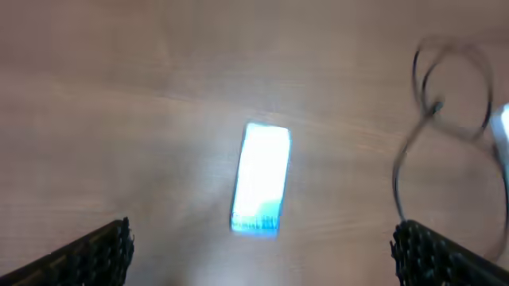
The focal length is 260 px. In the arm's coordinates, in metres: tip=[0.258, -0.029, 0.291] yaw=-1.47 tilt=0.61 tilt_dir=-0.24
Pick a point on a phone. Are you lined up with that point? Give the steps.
Phone: at (267, 138)
Spot straight below the gripper: (208, 187)
Error right in the image ≈ 0.090 m
Error up in the image ≈ 0.077 m
Image right, in the arm's axes = (cos(yaw), sin(yaw)) = (cos(-1.47), sin(-1.47)) = (0.101, -0.995)
Image up, in the arm's axes = (-sin(yaw), cos(yaw)) = (0.995, 0.101)
Move = error right × image right + error up × image up = 0.090 × (0.101, -0.995) + 0.077 × (0.995, 0.101) = (0.086, -0.082) m
Goal = tip + move = (0.258, -0.029) + (0.086, -0.082) = (0.344, -0.111) m
Length of the move = √(0.086² + (-0.082)²) = 0.119 m
Lined up (within 0.02 m)? 0.119 ≥ 0.02, so no
